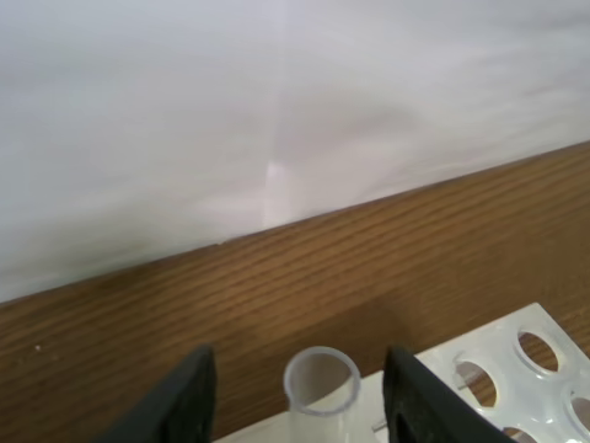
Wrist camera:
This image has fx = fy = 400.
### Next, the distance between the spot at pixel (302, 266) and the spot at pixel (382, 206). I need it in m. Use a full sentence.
The spot at pixel (302, 266) and the spot at pixel (382, 206) sit about 0.093 m from each other.

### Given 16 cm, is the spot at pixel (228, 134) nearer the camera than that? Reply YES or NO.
NO

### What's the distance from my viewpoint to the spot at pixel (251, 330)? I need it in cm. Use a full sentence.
The distance from the camera to the spot at pixel (251, 330) is 23.6 cm.

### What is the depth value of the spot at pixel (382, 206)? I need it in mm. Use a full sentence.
The range from the camera to the spot at pixel (382, 206) is 322 mm.

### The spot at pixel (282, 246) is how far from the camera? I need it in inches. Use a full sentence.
The depth of the spot at pixel (282, 246) is 11.1 in.

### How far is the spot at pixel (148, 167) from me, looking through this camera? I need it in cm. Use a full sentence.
The distance from the camera to the spot at pixel (148, 167) is 22.0 cm.

